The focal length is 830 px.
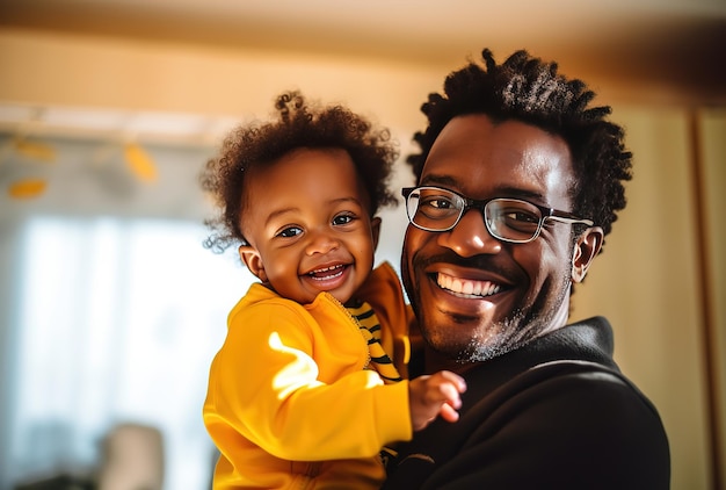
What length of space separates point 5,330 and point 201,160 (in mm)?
997

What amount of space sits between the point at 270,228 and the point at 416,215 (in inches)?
7.7

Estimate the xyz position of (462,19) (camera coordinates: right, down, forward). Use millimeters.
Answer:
(352, -801, 2951)

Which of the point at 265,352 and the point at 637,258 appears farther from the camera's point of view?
the point at 637,258

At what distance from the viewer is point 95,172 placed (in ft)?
10.9

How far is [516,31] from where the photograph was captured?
3.07 metres

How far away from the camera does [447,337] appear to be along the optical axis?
3.41 ft

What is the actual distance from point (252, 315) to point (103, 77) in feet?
8.00

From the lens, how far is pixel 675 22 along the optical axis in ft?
9.78

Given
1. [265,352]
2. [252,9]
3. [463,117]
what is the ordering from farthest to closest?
[252,9]
[463,117]
[265,352]

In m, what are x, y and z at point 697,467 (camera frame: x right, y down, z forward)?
(1.24, 0.82, 3.08)

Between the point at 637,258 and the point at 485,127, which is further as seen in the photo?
the point at 637,258

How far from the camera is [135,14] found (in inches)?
116

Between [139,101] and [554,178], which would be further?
[139,101]

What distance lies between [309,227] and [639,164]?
7.98 ft

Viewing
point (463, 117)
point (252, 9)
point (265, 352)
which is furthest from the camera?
point (252, 9)

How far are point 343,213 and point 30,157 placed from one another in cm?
252

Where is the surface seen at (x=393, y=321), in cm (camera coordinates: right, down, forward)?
(4, 11, 116)

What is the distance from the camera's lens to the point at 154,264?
3289 mm

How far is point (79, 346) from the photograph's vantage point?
3.22 metres

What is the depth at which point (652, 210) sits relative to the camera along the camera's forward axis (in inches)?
127

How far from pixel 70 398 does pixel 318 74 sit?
62.4 inches

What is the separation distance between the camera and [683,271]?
10.5 feet
